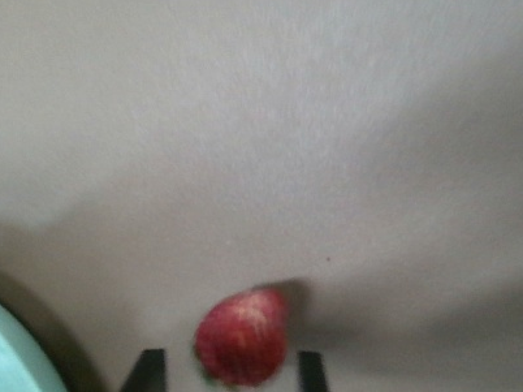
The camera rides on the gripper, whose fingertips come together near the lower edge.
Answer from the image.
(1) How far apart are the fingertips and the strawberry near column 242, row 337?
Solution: 0.039 m away.
